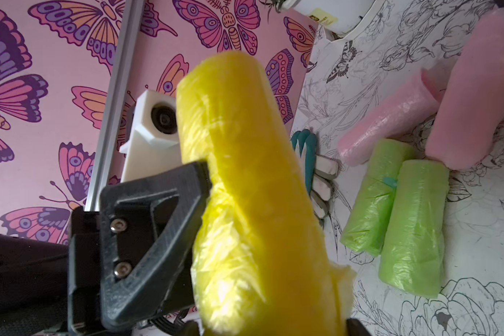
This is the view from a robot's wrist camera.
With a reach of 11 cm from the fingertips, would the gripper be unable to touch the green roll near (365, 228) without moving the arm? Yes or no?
Yes

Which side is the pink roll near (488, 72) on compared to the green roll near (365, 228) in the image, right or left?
right

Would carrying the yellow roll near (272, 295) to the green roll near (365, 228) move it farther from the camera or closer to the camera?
farther

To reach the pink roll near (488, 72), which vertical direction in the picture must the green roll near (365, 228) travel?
up

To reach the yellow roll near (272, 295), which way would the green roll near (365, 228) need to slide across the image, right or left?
left

